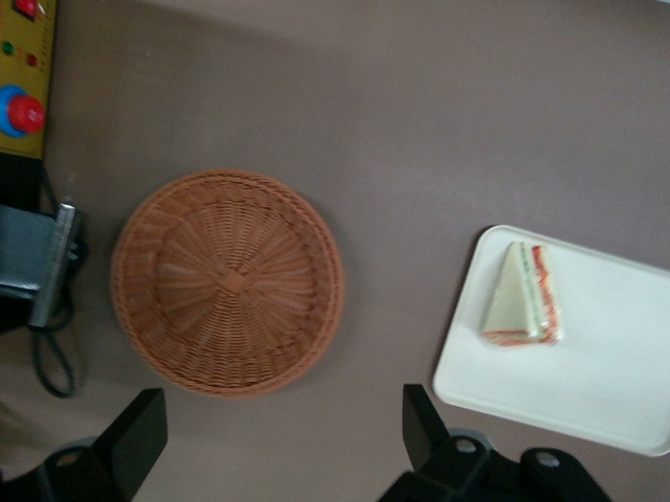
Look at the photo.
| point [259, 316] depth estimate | 56 cm |
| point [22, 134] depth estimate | 50 cm |
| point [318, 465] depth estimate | 60 cm |
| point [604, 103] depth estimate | 55 cm |
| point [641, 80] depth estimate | 54 cm |
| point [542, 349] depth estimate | 58 cm |
